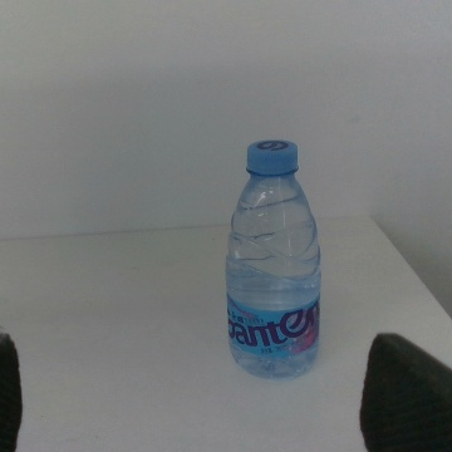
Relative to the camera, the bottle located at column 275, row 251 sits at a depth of three hundred sixty-eight millimetres.
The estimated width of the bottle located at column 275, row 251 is sixty-two millimetres.
